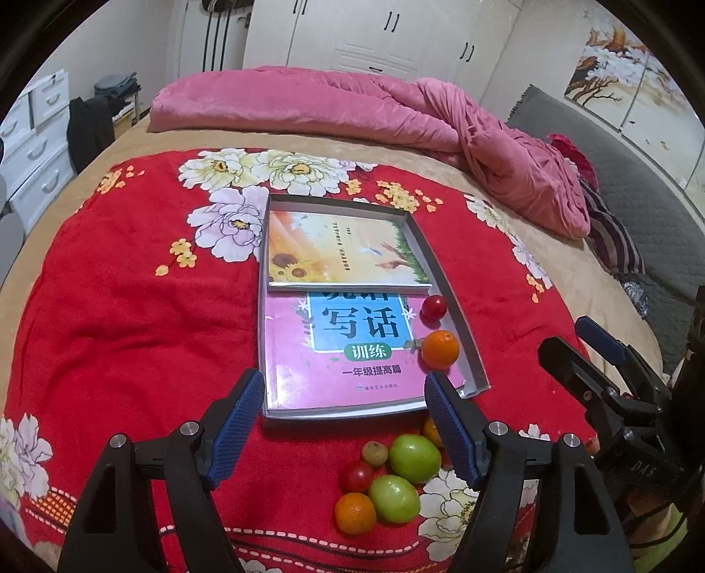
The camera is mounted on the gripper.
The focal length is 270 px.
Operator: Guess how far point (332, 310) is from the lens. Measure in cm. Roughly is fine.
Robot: 30 cm
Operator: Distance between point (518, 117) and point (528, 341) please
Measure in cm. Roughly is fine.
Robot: 216 cm
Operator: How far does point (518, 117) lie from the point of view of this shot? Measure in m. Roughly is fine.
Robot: 1.46 m
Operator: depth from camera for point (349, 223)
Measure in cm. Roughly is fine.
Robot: 39 cm
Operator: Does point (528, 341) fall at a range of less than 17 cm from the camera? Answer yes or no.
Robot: no
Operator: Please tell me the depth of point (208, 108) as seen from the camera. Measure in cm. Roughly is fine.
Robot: 49 cm
